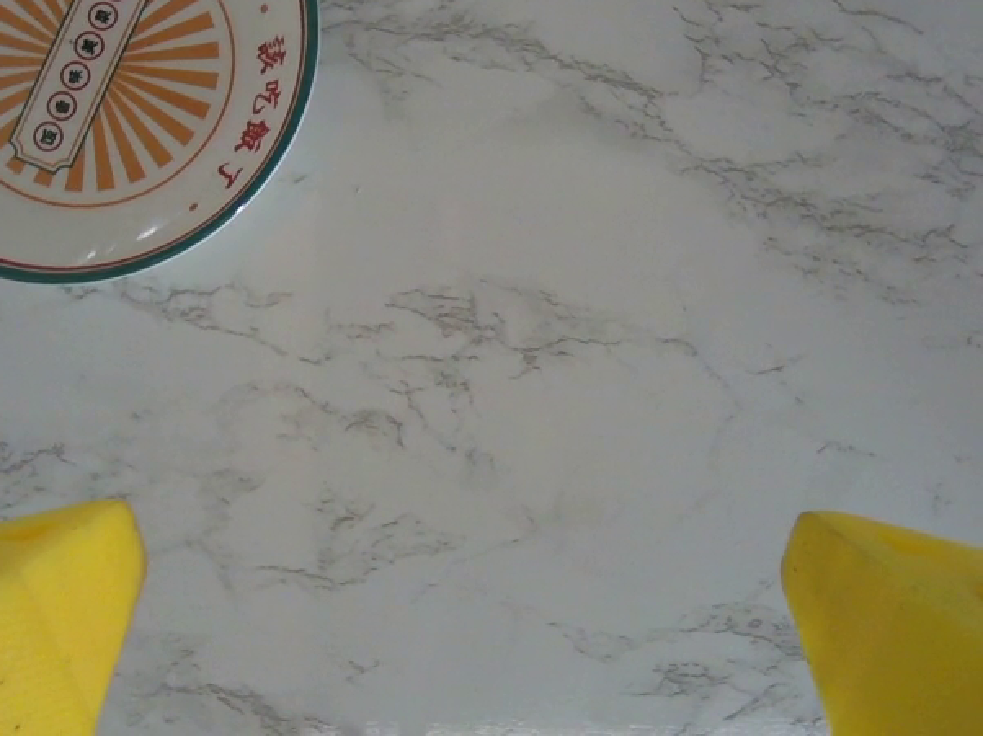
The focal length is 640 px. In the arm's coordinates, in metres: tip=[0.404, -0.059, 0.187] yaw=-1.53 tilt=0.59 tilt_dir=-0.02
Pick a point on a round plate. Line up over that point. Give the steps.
Round plate: pixel (124, 92)
Spot straight below the gripper: (449, 440)
Offset right in the image ≈ -0.140 m
Offset up in the image ≈ 0.146 m
Image right, in the arm's axes = (cos(yaw), sin(yaw)) = (cos(-1.53), sin(-1.53)) = (0.041, -0.999)
Image up, in the arm's axes = (-sin(yaw), cos(yaw)) = (0.999, 0.041)
Move = offset right · image right + offset up · image up = -0.140 · (0.041, -0.999) + 0.146 · (0.999, 0.041) = (0.140, 0.146) m
Goal = tip + move = (0.404, -0.059) + (0.140, 0.146) = (0.544, 0.087) m
Length of the move = √(0.140² + 0.146²) = 0.202 m
Already lined up (within 0.02 m)? 0.202 ≥ 0.02, so no
